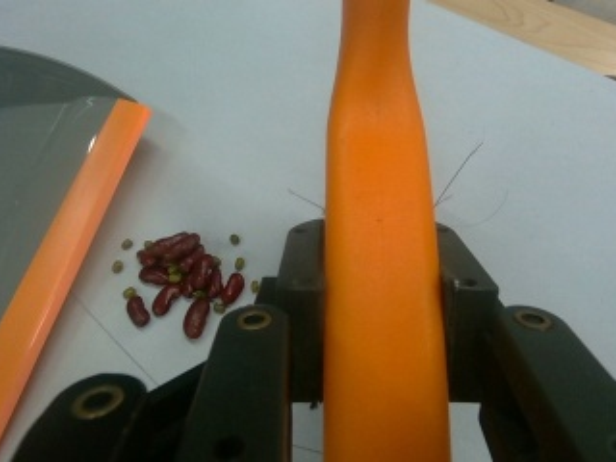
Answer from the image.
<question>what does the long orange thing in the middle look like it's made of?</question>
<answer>Plastic, by the look of it</answer>
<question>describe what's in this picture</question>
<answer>A black gripper holds an orange handle over a light surface, with a small pile of dark red beans and little green ones next to an orange-edged dustpan-like object on the left.</answer>
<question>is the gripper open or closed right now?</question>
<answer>Closed around an orange handle</answer>
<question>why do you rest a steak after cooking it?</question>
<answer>Resting helps it hold on to more of its juices when you cut it.</answer>
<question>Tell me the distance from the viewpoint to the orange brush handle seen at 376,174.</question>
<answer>In camera coordinates, the orange brush handle seen at 376,174 has a depth of 9.4 cm.</answer>
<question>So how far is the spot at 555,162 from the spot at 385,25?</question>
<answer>Measured point to point, the spot at 555,162 and the spot at 385,25 are 15.8 cm apart.</answer>
